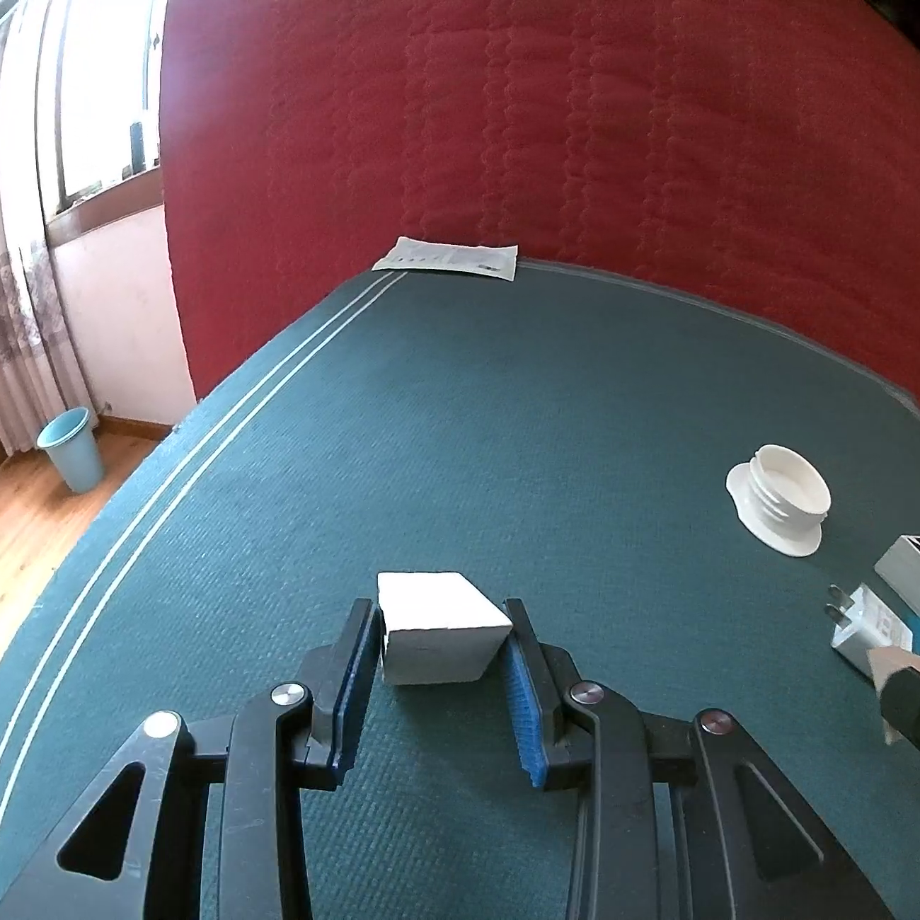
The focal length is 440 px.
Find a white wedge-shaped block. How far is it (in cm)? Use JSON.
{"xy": [439, 629], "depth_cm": 10.7}
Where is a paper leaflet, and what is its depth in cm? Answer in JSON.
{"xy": [451, 257], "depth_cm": 42.0}
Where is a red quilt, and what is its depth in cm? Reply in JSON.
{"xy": [581, 142], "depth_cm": 36.8}
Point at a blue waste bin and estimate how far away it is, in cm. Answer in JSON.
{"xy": [71, 445], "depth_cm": 105.9}
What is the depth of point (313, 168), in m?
0.450
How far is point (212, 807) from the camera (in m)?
0.090
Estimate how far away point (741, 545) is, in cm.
16.4
